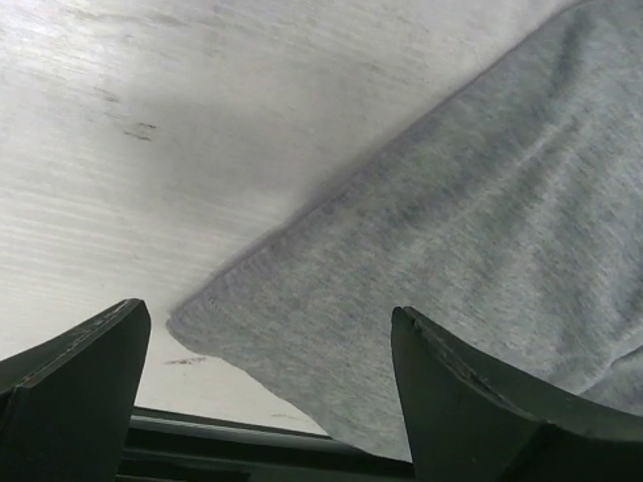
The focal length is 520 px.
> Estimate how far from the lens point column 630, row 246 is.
roughly 20.5 centimetres
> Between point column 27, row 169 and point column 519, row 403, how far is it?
roughly 15.3 centimetres
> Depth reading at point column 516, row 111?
roughly 16.5 centimetres
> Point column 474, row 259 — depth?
roughly 20.0 centimetres
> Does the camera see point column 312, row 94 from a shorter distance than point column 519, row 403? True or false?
false
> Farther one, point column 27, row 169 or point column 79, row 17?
point column 27, row 169
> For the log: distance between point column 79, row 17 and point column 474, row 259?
roughly 15.3 centimetres
